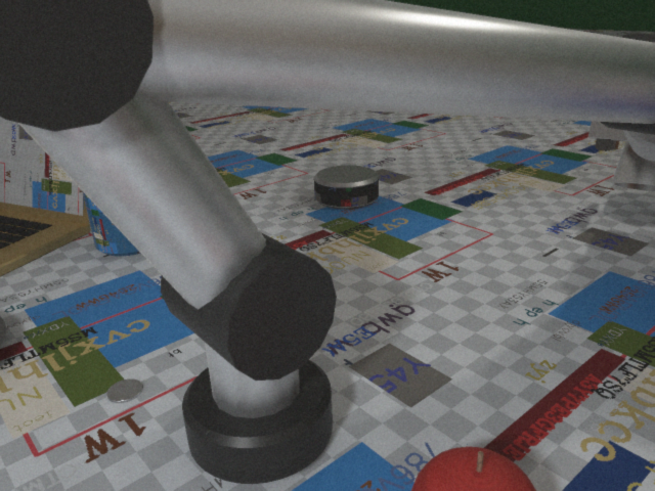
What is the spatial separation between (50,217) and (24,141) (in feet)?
0.331

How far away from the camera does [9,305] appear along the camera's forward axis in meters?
0.531

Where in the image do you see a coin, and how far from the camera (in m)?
[125,391], 0.407 m

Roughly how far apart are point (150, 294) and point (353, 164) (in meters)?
0.454

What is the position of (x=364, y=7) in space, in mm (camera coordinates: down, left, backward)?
(-109, -17, -260)

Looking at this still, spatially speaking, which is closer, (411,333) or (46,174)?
(411,333)

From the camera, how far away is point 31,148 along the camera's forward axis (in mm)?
704

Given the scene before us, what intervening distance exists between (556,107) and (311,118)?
927mm

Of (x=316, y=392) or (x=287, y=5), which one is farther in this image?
(x=316, y=392)

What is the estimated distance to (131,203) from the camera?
24.4 cm

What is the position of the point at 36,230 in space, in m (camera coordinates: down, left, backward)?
(-0.017, 0.339, -0.663)

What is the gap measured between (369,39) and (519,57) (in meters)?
0.094

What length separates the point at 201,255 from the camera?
26.8 cm

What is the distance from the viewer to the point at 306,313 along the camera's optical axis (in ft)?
1.008

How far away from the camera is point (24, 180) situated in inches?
28.13

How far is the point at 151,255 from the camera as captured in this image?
10.59 inches

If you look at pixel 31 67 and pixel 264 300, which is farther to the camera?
pixel 264 300

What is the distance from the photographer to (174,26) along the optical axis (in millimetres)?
217

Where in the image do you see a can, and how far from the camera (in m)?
[346, 186], 0.708 m
